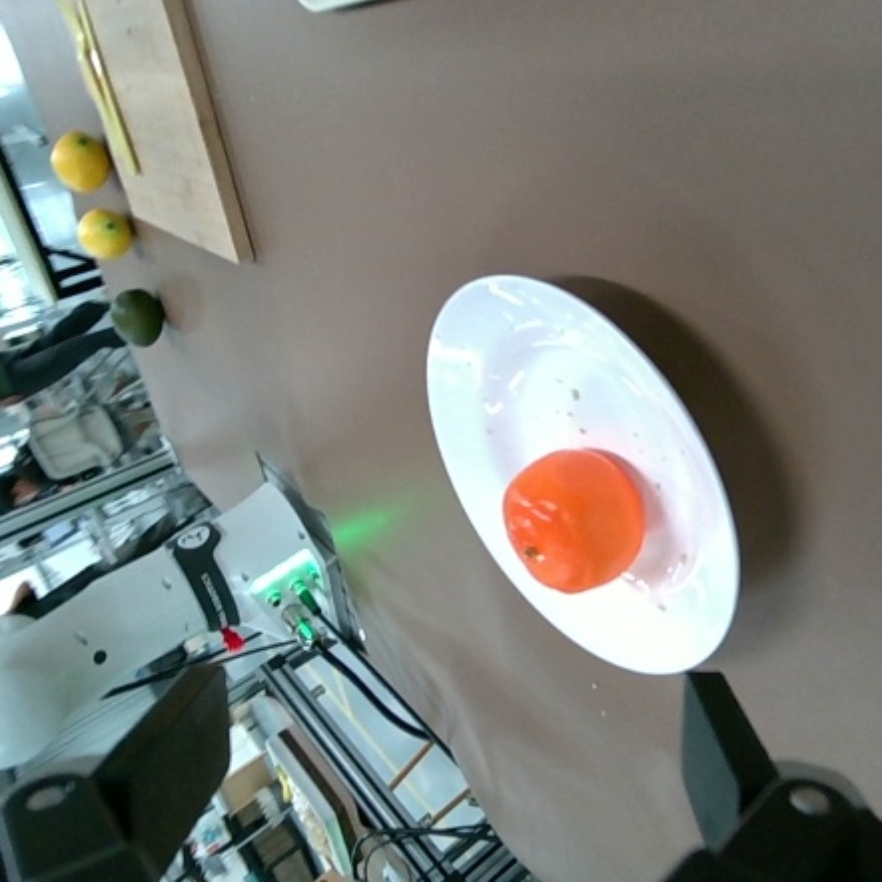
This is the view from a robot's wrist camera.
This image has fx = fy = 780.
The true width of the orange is 7.2 centimeters.
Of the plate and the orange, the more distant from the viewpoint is the plate.
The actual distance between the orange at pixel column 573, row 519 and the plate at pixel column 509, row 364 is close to 9.9 centimeters.
